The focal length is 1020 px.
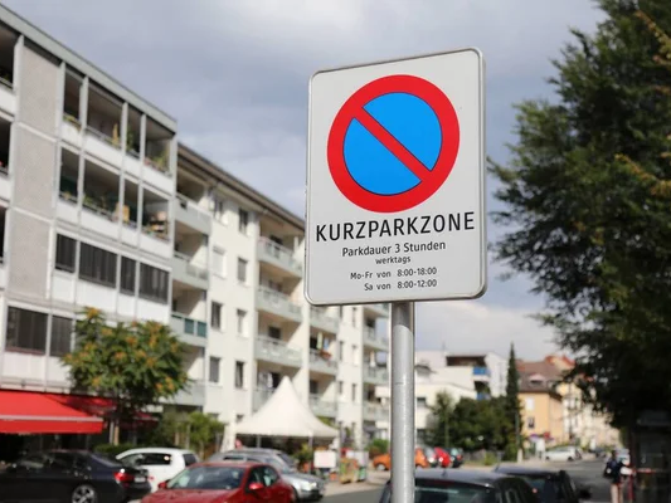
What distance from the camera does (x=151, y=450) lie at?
30.3 m

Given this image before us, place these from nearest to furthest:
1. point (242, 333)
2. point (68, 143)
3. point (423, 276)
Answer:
1. point (423, 276)
2. point (68, 143)
3. point (242, 333)

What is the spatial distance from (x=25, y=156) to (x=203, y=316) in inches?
674

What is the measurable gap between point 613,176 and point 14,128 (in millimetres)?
20712

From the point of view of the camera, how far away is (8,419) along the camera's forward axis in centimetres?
3059

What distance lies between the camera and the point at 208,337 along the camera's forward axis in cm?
5099

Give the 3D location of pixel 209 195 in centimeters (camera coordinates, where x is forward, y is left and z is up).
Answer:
(5280, 653, 291)

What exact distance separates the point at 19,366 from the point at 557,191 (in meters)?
18.7

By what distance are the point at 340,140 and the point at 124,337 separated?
32.9 metres

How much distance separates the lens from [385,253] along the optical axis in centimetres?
325

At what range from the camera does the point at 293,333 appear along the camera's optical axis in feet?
207

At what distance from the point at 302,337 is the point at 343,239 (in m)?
60.2

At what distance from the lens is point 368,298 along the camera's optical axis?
10.8 ft

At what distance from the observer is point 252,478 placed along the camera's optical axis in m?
19.3

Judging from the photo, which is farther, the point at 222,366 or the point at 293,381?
the point at 293,381

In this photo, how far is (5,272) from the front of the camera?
34.1 meters

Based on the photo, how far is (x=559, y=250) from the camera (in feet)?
95.1

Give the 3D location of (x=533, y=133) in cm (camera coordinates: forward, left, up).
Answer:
(2756, -536, 319)

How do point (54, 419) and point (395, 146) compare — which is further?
point (54, 419)

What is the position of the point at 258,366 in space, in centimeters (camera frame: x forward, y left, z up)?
(5820, 439, -659)

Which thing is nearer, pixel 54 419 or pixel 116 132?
pixel 54 419

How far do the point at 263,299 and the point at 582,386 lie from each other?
31.0 meters

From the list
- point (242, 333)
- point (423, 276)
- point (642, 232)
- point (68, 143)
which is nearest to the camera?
point (423, 276)
